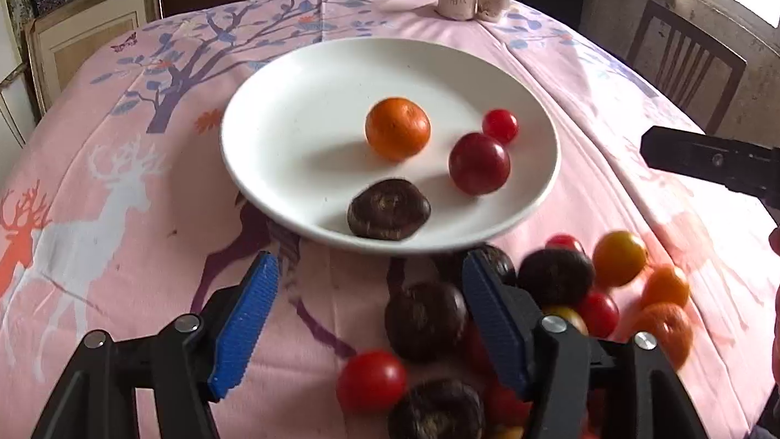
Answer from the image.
> Judging by the image, how wide do you think the big orange at pixel 397,124 is? Roughly is fine. Reply in plain English.
A grasp on the big orange at pixel 397,124 requires a jaw opening of about 0.04 meters.
> Which has the larger distance to the camera, the white plate or the red tomato at pixel 373,379? Reply in plain English.
When the white plate and the red tomato at pixel 373,379 are compared by camera distance, the farther is the white plate.
> distance camera the big orange at pixel 397,124
Roughly is fine. Reply in plain English.
The big orange at pixel 397,124 has a depth from the camera of 0.22 meters.
> How far apart are the white plate at pixel 296,151 and the red tomato at pixel 373,379 in real space, point to point? Roughly is fine. Reply in plain English.
In the real scene, the white plate at pixel 296,151 and the red tomato at pixel 373,379 are separated by 0.18 meters, point to point.
